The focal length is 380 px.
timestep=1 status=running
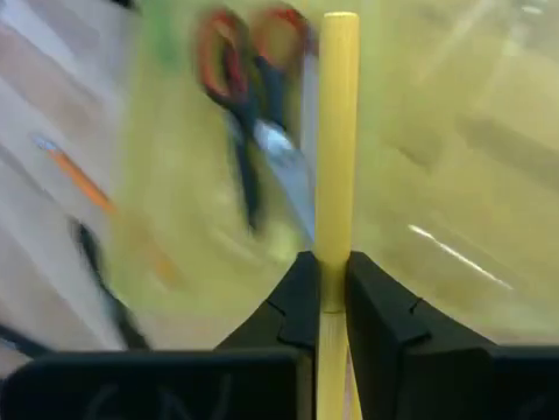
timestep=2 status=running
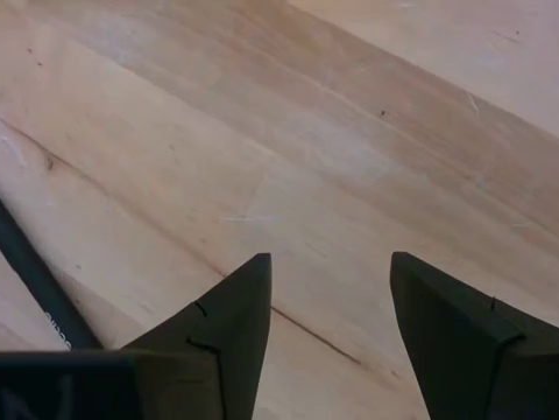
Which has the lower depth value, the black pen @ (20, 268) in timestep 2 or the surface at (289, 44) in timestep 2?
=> The surface at (289, 44) in timestep 2
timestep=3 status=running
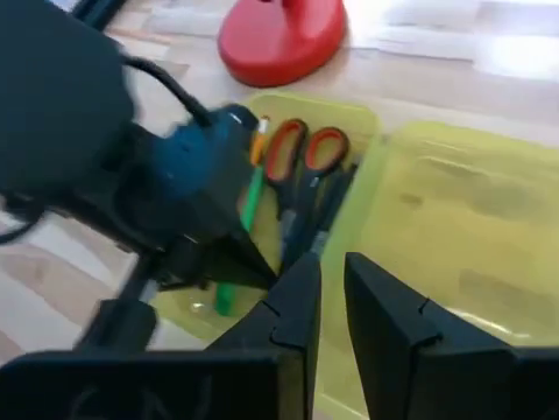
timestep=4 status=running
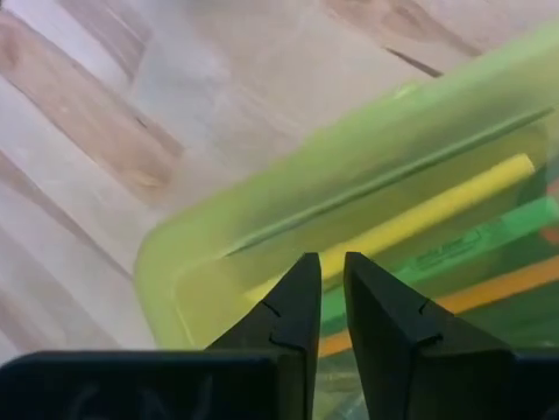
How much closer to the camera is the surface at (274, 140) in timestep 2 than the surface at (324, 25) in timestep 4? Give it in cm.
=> 3.6 centimeters
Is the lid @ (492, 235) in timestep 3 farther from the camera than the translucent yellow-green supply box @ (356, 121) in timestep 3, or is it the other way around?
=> The translucent yellow-green supply box
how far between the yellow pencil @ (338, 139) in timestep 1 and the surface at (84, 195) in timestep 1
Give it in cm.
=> 27.3 centimeters
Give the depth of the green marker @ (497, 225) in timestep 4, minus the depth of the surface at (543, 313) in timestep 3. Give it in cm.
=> -10.5 centimeters
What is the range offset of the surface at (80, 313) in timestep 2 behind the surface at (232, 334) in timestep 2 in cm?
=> 10.5 centimeters
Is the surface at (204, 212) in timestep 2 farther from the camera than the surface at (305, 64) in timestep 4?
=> Nope
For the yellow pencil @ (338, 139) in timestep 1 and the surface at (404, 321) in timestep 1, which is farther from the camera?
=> The yellow pencil @ (338, 139) in timestep 1
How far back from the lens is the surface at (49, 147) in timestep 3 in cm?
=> 13.7 centimeters
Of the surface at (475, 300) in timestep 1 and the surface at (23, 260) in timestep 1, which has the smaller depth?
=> The surface at (475, 300) in timestep 1
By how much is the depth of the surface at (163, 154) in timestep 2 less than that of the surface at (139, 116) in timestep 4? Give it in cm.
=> 7.4 centimeters
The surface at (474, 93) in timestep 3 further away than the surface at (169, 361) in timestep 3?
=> Yep
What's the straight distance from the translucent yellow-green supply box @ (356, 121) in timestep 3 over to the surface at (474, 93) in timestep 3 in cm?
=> 10.5 centimeters
